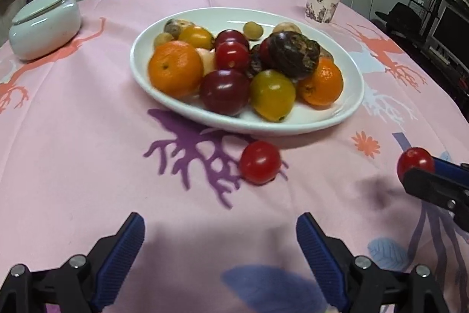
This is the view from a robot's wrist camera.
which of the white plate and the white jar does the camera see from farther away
The white jar

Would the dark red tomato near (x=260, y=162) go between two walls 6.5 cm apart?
Yes

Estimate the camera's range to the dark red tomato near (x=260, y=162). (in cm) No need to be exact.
15 cm

